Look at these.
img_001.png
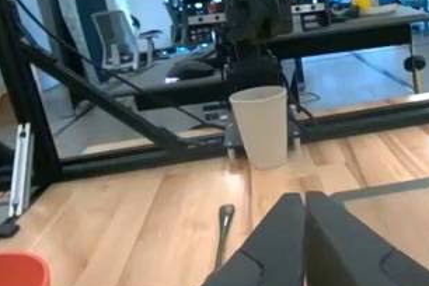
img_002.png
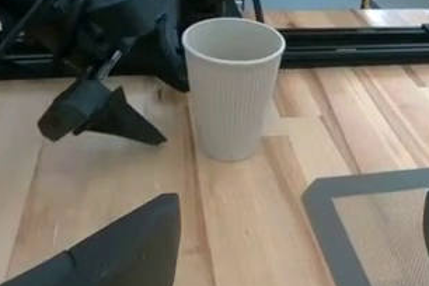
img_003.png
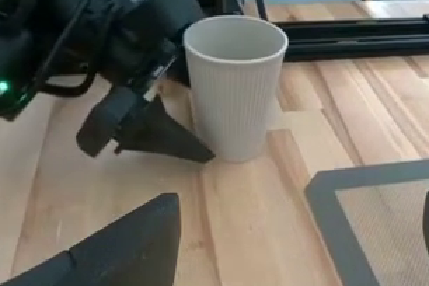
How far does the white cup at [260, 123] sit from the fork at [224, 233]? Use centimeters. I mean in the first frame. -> 18.4 cm
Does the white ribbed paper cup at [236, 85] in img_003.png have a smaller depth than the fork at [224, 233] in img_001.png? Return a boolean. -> true
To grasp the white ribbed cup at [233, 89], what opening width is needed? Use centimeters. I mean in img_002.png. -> 7.3 cm
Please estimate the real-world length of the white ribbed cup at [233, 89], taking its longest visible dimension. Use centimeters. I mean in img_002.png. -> 12.7 cm
